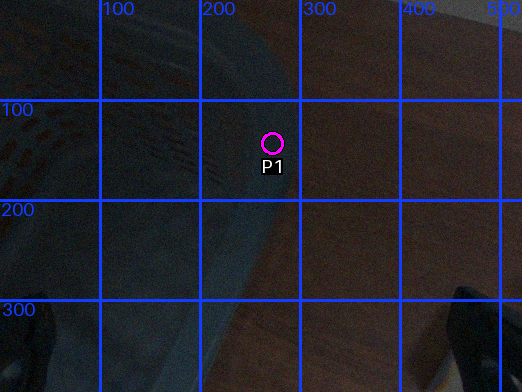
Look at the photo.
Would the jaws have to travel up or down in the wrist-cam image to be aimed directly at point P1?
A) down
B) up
B
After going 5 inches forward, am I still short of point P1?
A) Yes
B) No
B
